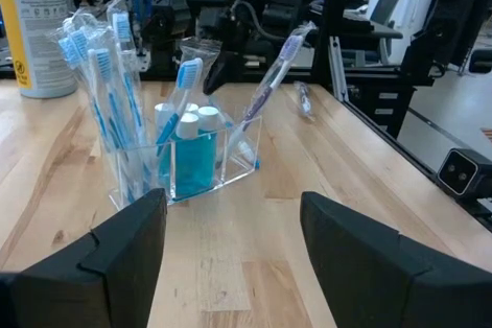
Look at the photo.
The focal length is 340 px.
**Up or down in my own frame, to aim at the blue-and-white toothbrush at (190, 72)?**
up

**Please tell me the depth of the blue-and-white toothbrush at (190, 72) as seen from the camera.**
roughly 27.8 cm

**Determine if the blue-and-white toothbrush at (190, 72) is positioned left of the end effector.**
yep

